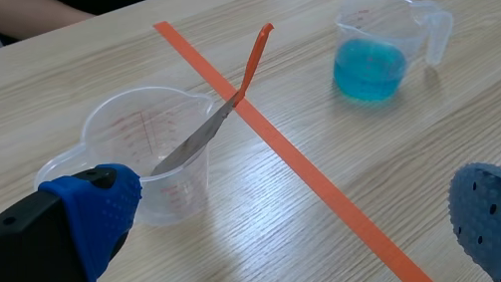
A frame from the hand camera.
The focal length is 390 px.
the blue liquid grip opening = 0.072 m
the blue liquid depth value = 0.400 m
